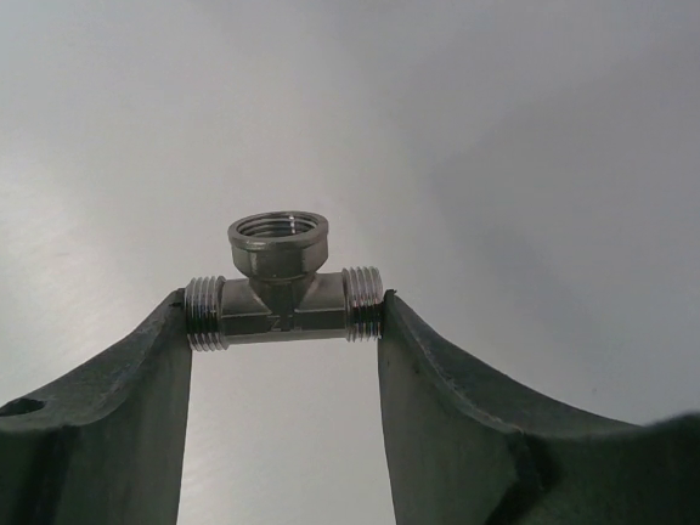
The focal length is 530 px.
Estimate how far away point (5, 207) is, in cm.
25.7
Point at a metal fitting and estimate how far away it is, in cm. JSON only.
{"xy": [288, 303], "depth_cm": 13.4}
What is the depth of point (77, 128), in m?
0.255
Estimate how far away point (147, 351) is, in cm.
10.0
